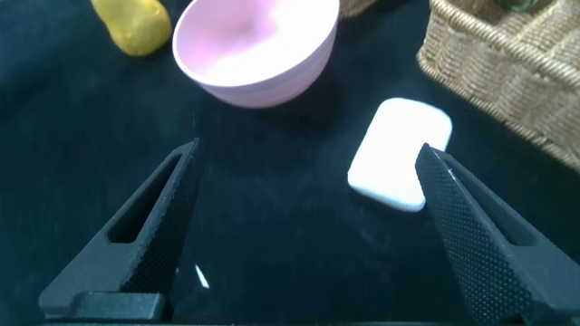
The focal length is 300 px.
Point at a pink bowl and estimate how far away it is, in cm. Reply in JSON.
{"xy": [252, 44], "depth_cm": 31.5}
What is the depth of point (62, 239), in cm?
28.6
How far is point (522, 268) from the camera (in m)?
0.072
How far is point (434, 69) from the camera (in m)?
0.264
